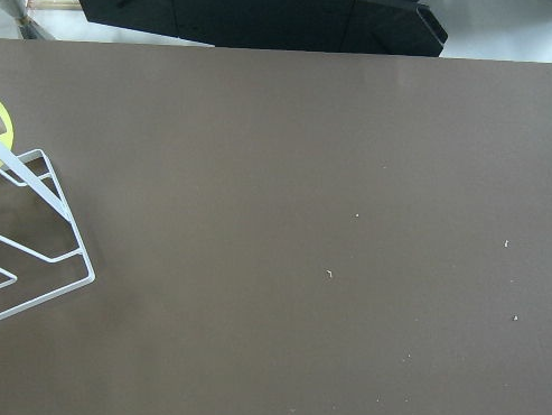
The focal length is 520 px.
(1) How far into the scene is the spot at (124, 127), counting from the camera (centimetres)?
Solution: 50.7 centimetres
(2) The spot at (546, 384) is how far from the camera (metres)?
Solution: 0.460 metres
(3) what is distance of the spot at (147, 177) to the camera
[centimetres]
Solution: 49.3 centimetres
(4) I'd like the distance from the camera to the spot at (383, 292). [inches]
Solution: 18.7 inches
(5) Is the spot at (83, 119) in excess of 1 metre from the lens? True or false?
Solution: false
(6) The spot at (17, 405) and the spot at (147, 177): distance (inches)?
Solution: 8.7 inches
